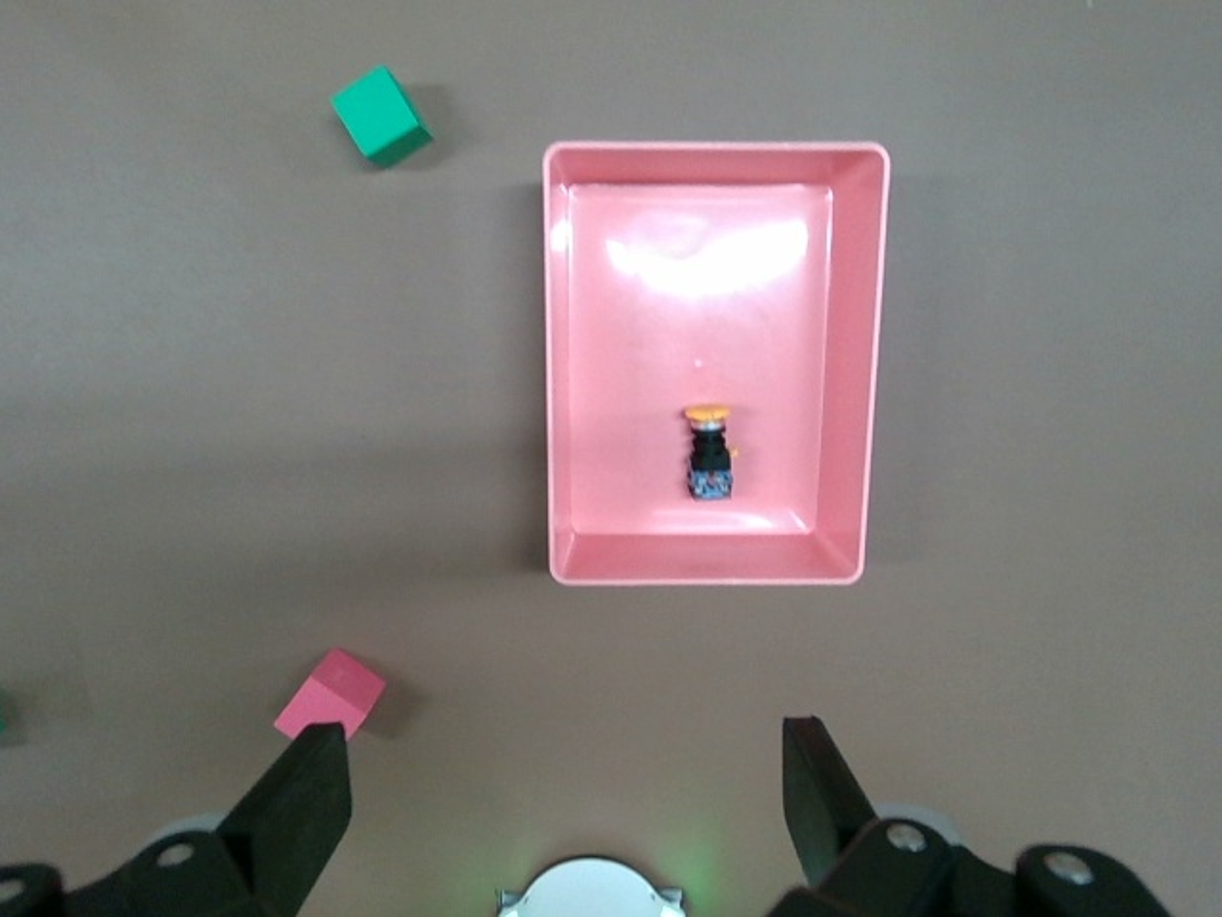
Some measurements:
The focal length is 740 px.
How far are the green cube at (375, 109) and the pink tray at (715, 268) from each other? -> 0.291 m
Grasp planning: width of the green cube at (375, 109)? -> 0.050 m
